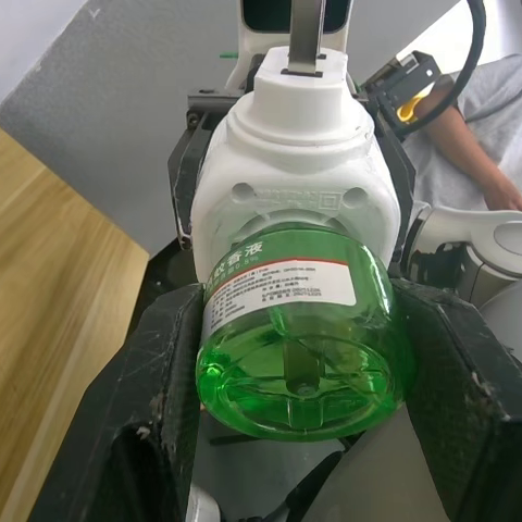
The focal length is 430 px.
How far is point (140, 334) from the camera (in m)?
0.07
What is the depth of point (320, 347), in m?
0.07
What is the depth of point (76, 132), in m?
0.64
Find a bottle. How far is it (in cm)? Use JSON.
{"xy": [307, 359], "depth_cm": 7.4}
